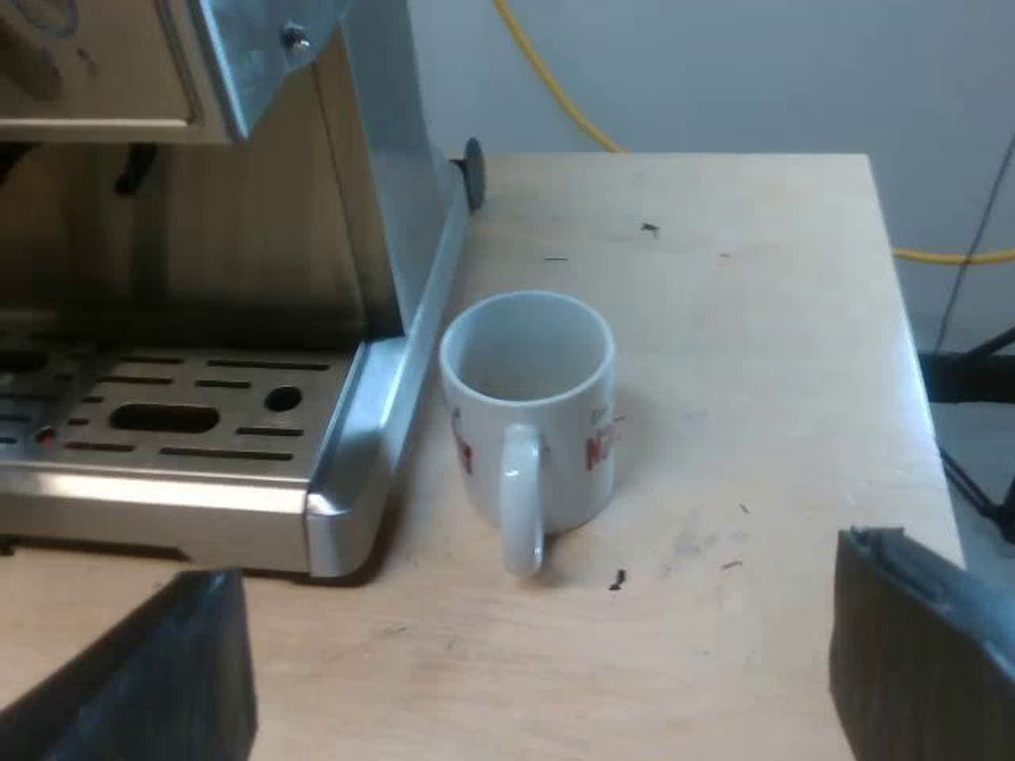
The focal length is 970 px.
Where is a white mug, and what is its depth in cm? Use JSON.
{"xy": [530, 414], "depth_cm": 43.0}
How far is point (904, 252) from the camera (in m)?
1.233
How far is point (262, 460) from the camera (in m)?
0.460
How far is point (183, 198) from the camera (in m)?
0.483
